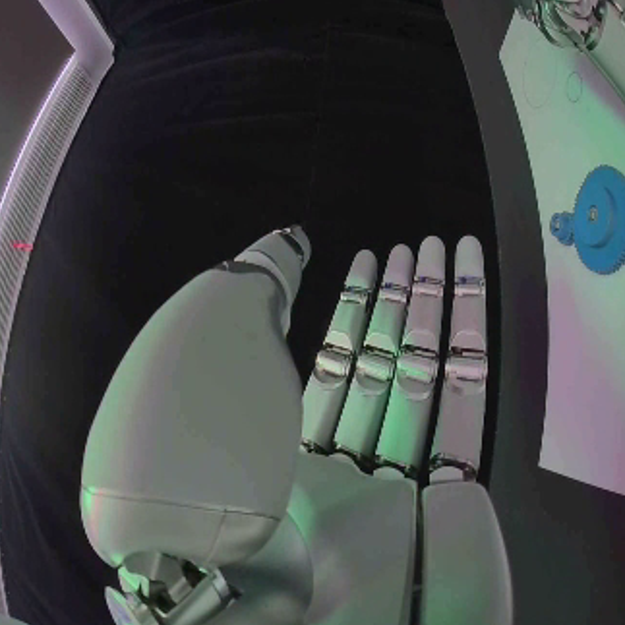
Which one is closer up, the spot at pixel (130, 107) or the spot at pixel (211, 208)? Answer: The spot at pixel (211, 208)
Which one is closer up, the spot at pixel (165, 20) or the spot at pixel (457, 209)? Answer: The spot at pixel (457, 209)
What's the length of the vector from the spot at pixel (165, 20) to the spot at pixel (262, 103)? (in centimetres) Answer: About 88.4cm
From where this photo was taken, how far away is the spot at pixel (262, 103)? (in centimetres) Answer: About 78.1cm
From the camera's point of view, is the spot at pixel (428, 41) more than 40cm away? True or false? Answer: True
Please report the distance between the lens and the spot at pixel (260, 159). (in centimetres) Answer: About 73.8cm
